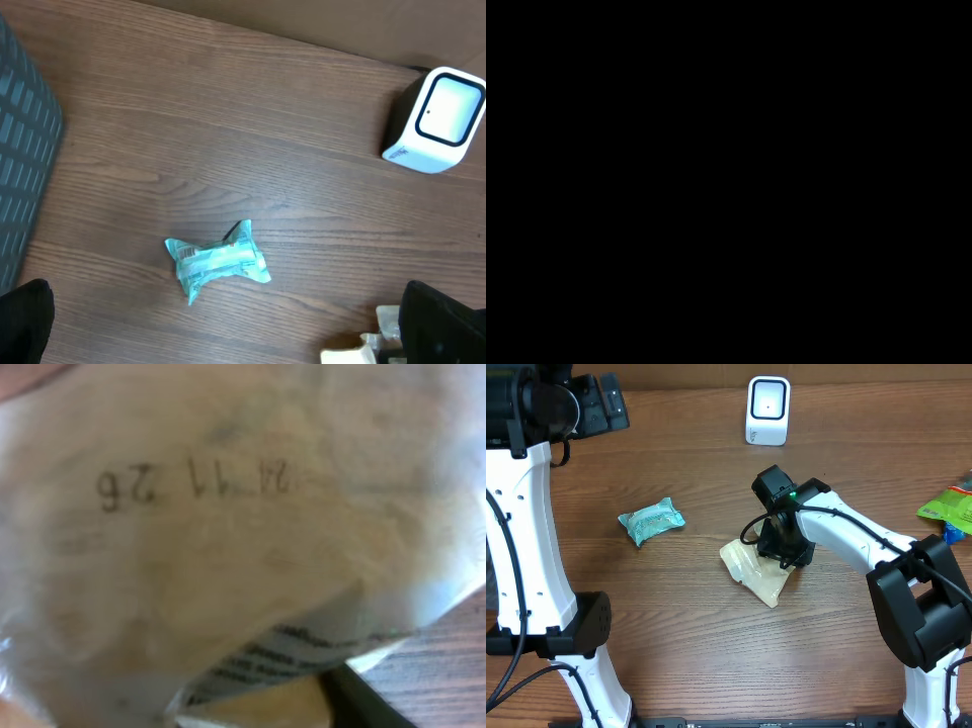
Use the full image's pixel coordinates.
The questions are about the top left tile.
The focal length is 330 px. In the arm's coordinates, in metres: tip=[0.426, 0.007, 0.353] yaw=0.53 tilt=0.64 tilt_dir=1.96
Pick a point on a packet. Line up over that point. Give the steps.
Packet: at (215, 259)
Spot straight below the gripper: (194, 254)
Gap right in the picture ≈ 0.027 m
Gap up in the picture ≈ -0.007 m
Picture right, in the arm's axes = (cos(yaw), sin(yaw)) = (cos(0.53), sin(0.53)) = (0.863, 0.506)
Picture up, in the arm's axes = (-sin(yaw), cos(yaw)) = (-0.506, 0.863)
Move = gap right × picture right + gap up × picture up = 0.027 × (0.863, 0.506) + (-0.007) × (-0.506, 0.863) = (0.027, 0.008) m
New position = tip + move = (0.426, 0.007) + (0.027, 0.008) = (0.453, 0.015) m
Length of the move = √(0.027² + 0.008²) = 0.028 m
Lined up already (within 0.02 m)? 0.028 ≥ 0.02, so no
